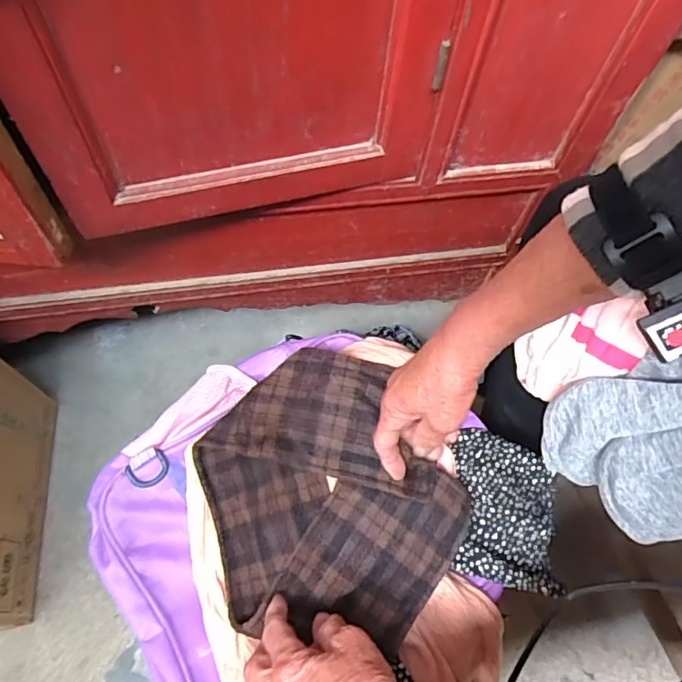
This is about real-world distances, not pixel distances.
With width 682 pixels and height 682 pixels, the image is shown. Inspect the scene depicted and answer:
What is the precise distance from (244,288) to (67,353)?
379 millimetres

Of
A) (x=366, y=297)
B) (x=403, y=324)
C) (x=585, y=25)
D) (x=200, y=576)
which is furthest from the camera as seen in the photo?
(x=403, y=324)

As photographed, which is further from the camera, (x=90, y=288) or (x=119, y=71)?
(x=90, y=288)

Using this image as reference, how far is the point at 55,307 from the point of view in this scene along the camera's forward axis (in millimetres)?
616

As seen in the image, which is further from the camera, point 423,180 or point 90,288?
point 90,288

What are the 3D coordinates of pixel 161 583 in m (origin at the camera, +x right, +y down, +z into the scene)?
(-0.157, 0.213, 0.459)

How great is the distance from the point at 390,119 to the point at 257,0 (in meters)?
0.149

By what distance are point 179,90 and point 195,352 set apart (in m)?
0.550

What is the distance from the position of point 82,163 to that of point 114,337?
0.517 m

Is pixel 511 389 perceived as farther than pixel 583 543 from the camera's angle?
No

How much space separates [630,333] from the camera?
1.202ft

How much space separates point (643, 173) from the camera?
0.279 metres

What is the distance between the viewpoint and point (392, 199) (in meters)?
0.543

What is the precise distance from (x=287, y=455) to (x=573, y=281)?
10.49 inches

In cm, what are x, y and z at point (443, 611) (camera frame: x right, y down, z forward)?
(8.5, 22.4, 43.2)

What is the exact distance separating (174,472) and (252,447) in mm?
91

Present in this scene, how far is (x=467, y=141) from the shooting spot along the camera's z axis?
0.496 metres

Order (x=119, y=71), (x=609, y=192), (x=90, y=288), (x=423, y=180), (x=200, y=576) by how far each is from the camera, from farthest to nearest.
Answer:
(x=90, y=288), (x=423, y=180), (x=200, y=576), (x=119, y=71), (x=609, y=192)

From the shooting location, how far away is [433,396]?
0.387 meters

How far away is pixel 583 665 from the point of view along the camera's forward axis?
0.684 meters

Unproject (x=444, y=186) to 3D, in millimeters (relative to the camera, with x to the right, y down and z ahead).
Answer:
(107, -159, 537)

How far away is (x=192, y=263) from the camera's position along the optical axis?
60.4 centimetres

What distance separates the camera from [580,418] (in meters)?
0.381
